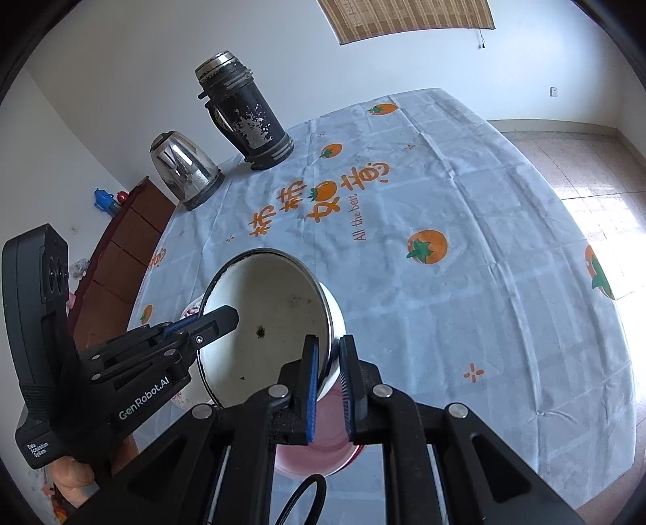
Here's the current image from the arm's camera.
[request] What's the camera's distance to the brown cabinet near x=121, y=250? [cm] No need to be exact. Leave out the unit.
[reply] 163
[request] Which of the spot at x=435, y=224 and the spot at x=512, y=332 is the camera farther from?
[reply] spot at x=435, y=224
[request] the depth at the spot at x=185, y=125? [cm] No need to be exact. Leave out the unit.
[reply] 154
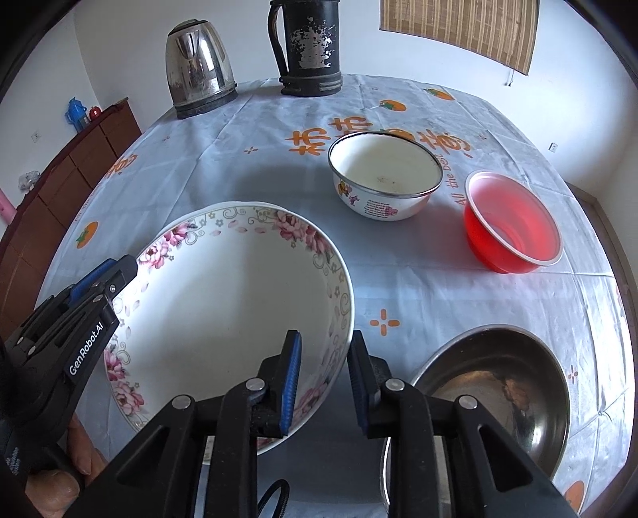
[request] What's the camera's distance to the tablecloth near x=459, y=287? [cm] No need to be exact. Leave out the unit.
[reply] 18
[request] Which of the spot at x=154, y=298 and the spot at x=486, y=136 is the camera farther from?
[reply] spot at x=486, y=136
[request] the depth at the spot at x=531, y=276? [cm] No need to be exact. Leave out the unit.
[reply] 19
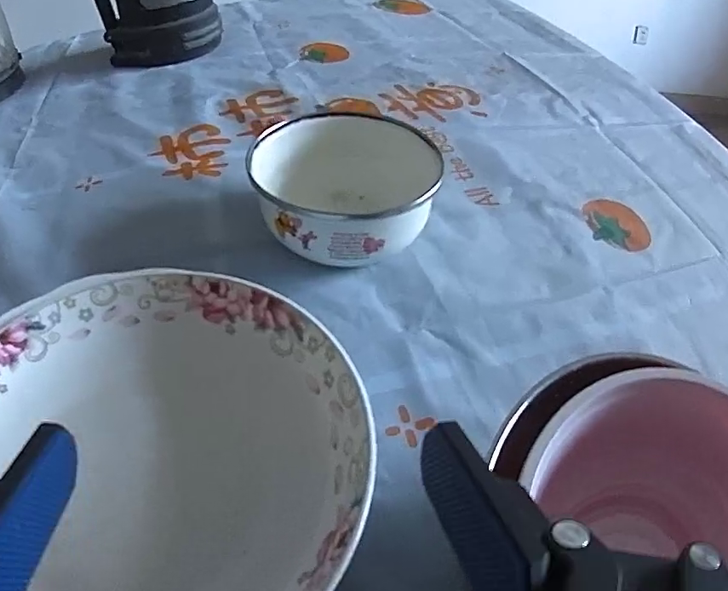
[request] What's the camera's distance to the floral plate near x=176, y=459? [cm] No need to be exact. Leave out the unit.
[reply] 19
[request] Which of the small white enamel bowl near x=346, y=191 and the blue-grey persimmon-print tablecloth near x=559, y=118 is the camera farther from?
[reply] blue-grey persimmon-print tablecloth
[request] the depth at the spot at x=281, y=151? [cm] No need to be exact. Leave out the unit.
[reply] 29
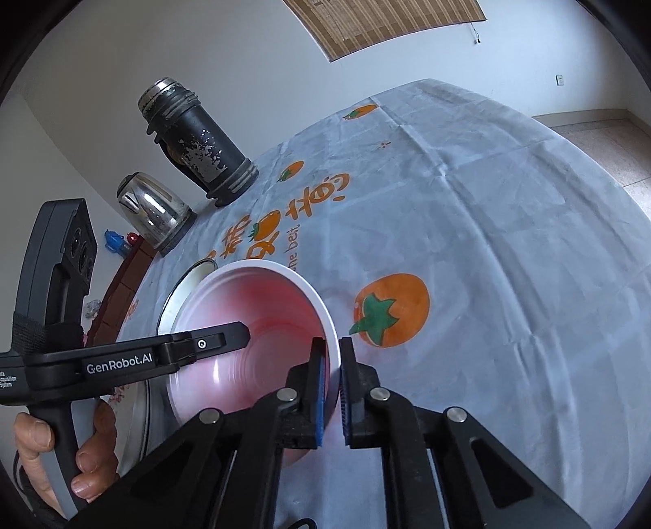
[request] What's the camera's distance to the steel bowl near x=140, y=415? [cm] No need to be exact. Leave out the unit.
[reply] 17
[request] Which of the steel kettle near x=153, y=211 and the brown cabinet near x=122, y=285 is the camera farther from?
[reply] brown cabinet
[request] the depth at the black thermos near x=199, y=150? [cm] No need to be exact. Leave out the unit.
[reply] 40
